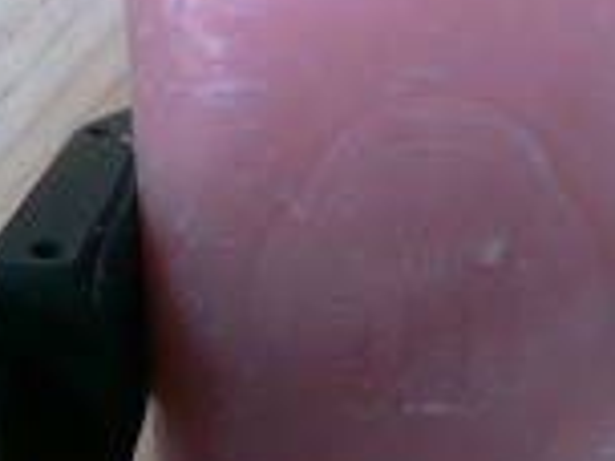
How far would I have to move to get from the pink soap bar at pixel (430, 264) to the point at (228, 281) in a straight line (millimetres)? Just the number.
16
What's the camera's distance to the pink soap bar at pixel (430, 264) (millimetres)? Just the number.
71
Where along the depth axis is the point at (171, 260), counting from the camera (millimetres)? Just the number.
75
